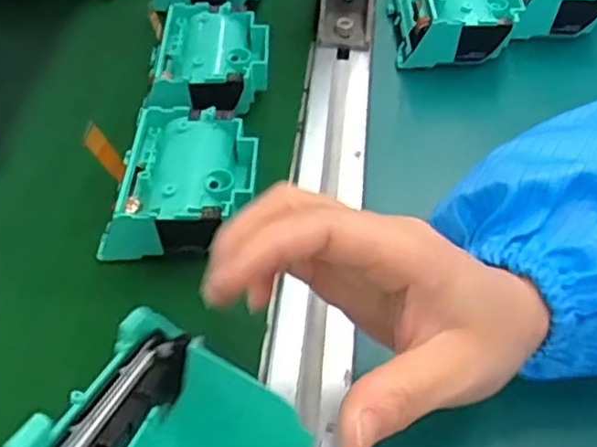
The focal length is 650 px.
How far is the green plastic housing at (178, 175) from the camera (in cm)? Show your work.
Edges: (97, 258), (241, 119)
True size: about 10.5 cm
Size in the image = sqrt((241 - 97)^2 + (258 - 119)^2) = 200 px
Depth = focal length * true size / size in the image = 650 * 10.5 / 200 = 34.1 cm
